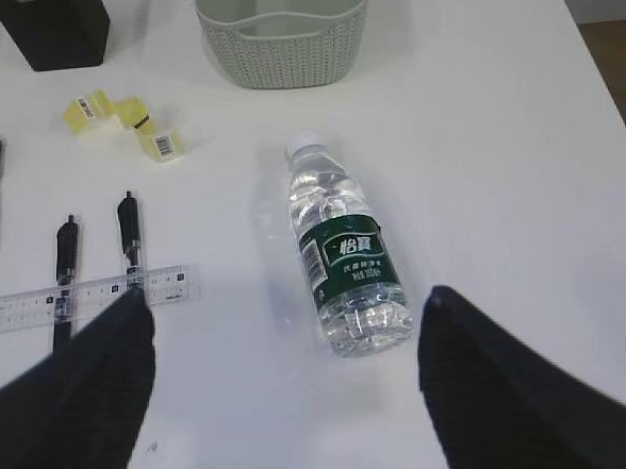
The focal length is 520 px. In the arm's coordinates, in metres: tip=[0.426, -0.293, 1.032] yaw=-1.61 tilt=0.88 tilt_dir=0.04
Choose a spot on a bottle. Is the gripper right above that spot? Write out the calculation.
Bottle: pixel (360, 299)
Going straight down, the gripper lands at: (311, 396)
Error right in the picture ~ 0.034 m
Error up in the picture ~ 0.052 m
Picture right, in the arm's axes = (cos(yaw), sin(yaw)) = (cos(-1.61), sin(-1.61)) = (-0.039, -0.999)
Picture up, in the arm's axes = (-sin(yaw), cos(yaw)) = (0.999, -0.039)
Move = error right * picture right + error up * picture up = 0.034 * (-0.039, -0.999) + 0.052 * (0.999, -0.039) = (0.051, -0.036) m
Target = tip + move = (0.426, -0.293) + (0.051, -0.036) = (0.477, -0.329) m
Distance to move = sqrt(0.051**2 + (-0.036)**2) = 0.062 m
Lined up (within 0.02 m)? 0.062 >= 0.02, so no
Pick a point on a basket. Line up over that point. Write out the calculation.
Basket: pixel (281, 19)
Going straight down, the gripper lands at: (311, 396)
Error right in the picture ~ -0.013 m
Error up in the picture ~ 0.281 m
Picture right, in the arm's axes = (cos(yaw), sin(yaw)) = (cos(-1.61), sin(-1.61)) = (-0.039, -0.999)
Picture up, in the arm's axes = (-sin(yaw), cos(yaw)) = (0.999, -0.039)
Move = error right * picture right + error up * picture up = -0.013 * (-0.039, -0.999) + 0.281 * (0.999, -0.039) = (0.281, 0.002) m
Target = tip + move = (0.426, -0.293) + (0.281, 0.002) = (0.707, -0.291) m
Distance to move = sqrt(0.281**2 + 0.002**2) = 0.281 m
Lined up before the move (within 0.02 m)? 0.281 >= 0.02, so no
